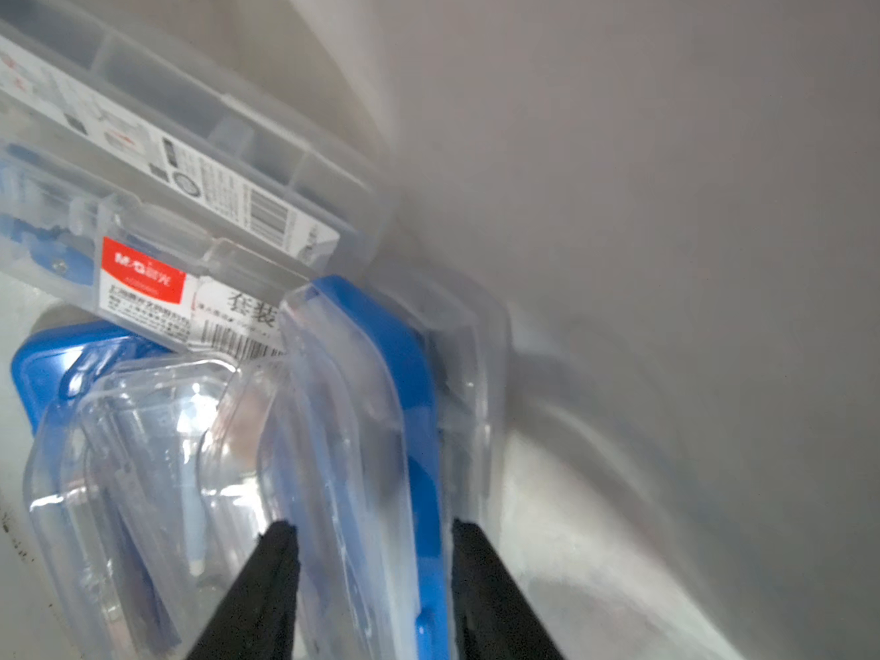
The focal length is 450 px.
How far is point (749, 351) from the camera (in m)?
0.085
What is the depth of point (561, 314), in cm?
11.0
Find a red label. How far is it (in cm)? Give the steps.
Location: (142, 273)
Endpoints: (102, 254), (182, 291)
Size in pixels = √((182 − 102)² + (291 − 254)²) = 88 px
Real size ≈ 2.4 cm
Distance = focal length × real size / size in pixels = 450 × 2.4 / 88 = 12.3 cm
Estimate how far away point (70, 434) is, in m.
0.138
